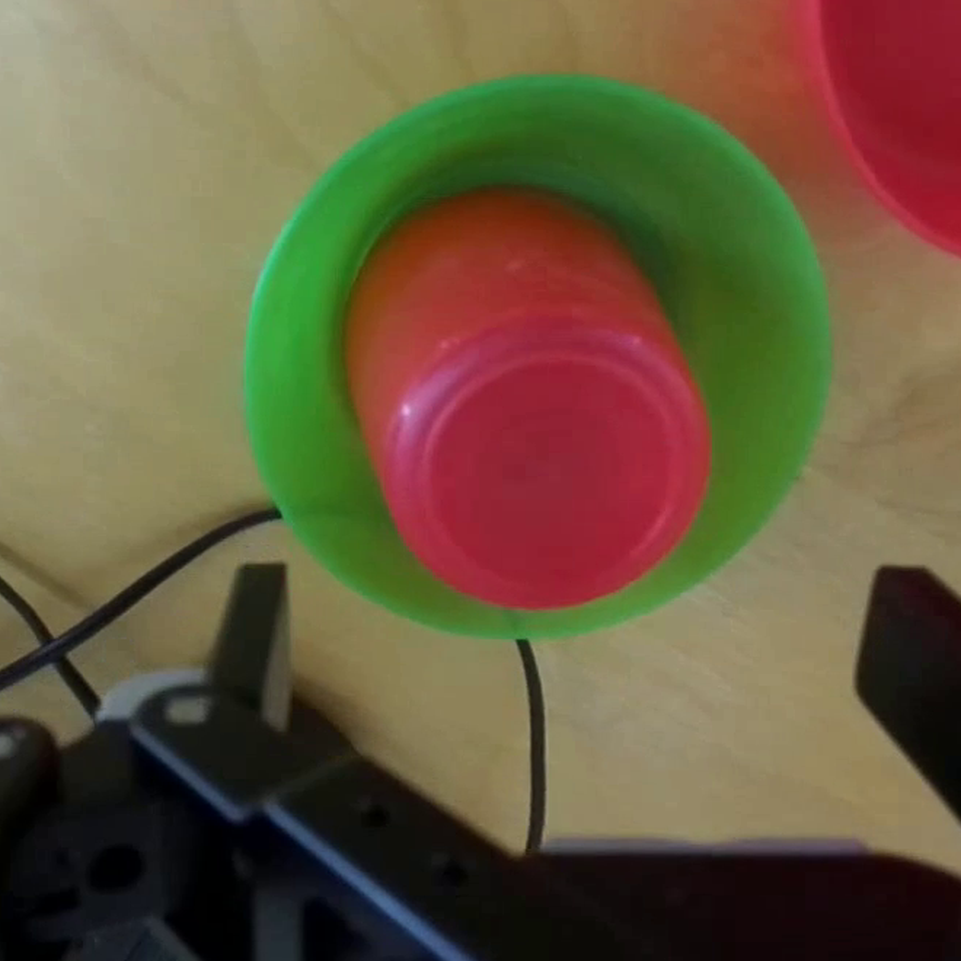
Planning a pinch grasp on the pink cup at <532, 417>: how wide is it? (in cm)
5.6 centimeters

